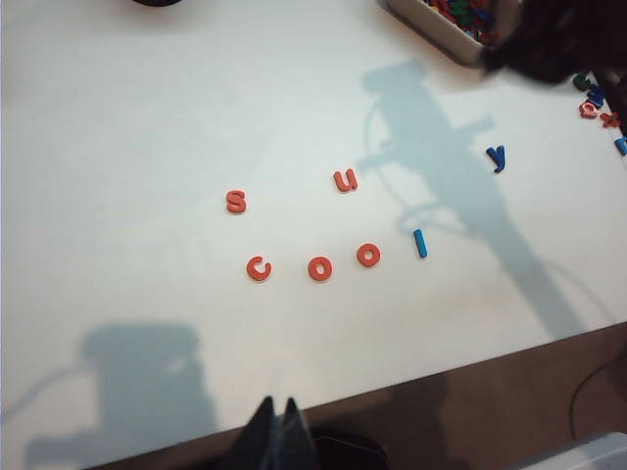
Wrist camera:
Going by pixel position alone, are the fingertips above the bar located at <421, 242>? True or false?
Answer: False.
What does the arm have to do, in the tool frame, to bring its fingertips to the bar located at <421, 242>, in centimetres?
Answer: Shift 11.5 cm right, 16.3 cm down and 36.1 cm forward.
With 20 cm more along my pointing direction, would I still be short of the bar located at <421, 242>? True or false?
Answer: true
